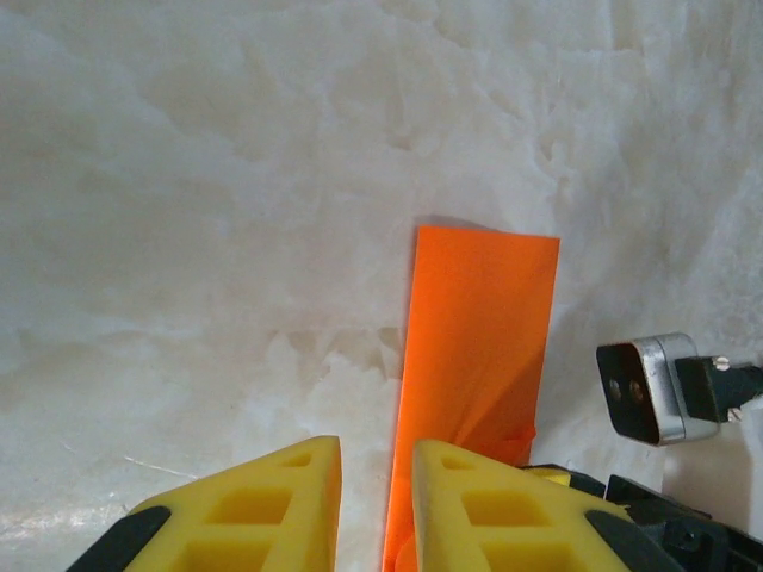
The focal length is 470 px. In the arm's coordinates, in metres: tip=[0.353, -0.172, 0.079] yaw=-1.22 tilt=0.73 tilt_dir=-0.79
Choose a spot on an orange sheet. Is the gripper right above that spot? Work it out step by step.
Orange sheet: at (483, 283)
Spot straight below the gripper: (244, 373)
Offset right in the image ≈ 0.108 m
Offset up in the image ≈ 0.018 m
Image right, in the arm's axes = (cos(yaw), sin(yaw)) = (cos(-1.22), sin(-1.22)) = (0.344, -0.939)
Image up, in the arm's axes = (-sin(yaw), cos(yaw)) = (0.939, 0.344)
Move = offset right · image right + offset up · image up = 0.108 · (0.344, -0.939) + 0.018 · (0.939, 0.344) = (0.054, -0.095) m
Target = tip + move = (0.353, -0.172) + (0.054, -0.095) = (0.407, -0.267) m
Distance to move = √(0.054² + (-0.095)²) = 0.109 m
Lined up (within 0.02 m)? 0.109 ≥ 0.02, so no
